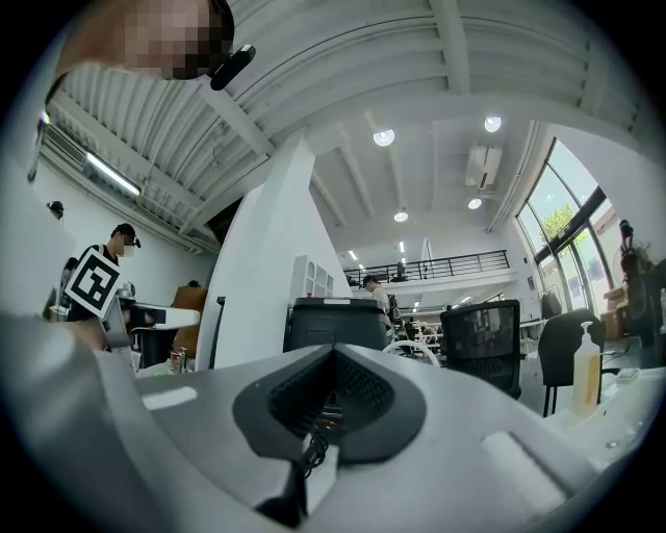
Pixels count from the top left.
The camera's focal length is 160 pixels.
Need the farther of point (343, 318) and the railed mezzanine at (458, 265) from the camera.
The railed mezzanine at (458, 265)
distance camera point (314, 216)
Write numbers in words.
Ten feet
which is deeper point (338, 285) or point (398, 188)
Point (398, 188)
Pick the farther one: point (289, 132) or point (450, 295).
Point (450, 295)
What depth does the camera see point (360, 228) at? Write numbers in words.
Twenty-three feet
